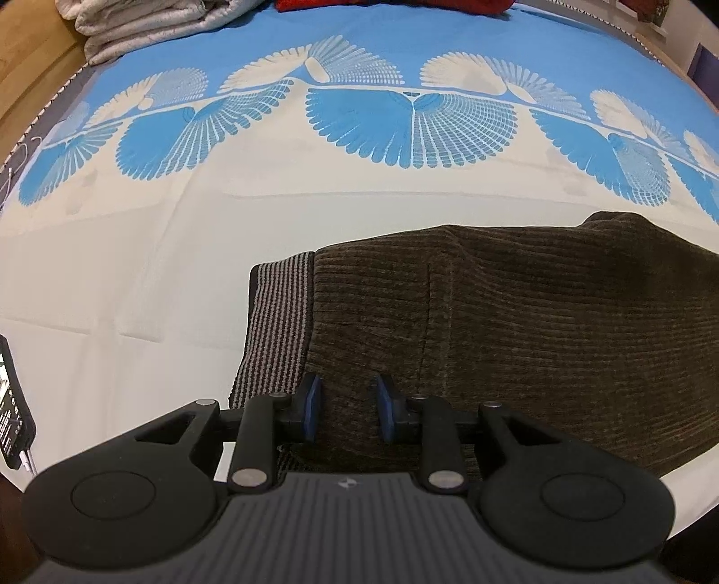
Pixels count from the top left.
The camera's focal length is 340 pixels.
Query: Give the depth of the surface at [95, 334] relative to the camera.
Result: I'd estimate 251 mm.
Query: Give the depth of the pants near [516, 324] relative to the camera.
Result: I'd estimate 205 mm.
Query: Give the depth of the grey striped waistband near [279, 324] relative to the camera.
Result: I'd estimate 174 mm.
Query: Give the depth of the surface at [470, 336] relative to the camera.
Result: I'd estimate 195 mm.
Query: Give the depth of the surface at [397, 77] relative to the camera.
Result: I'd estimate 389 mm.
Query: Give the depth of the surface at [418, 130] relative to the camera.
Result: I'd estimate 338 mm.
